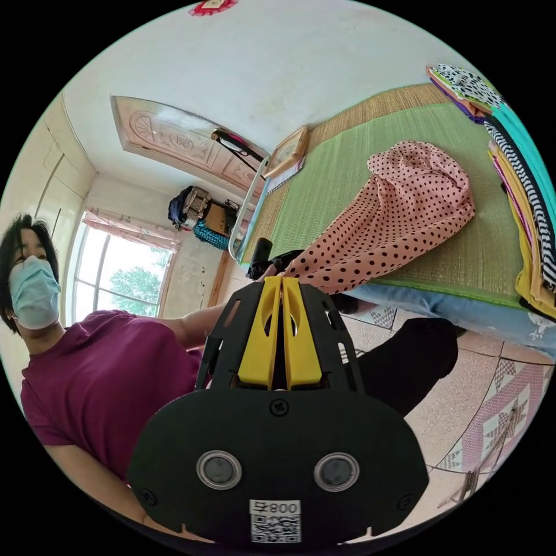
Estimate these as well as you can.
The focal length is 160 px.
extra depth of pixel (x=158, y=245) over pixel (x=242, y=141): 1.4 meters
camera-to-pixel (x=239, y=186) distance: 2.0 meters
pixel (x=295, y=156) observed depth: 0.8 meters
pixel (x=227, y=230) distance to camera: 2.5 meters
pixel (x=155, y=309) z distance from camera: 2.8 meters
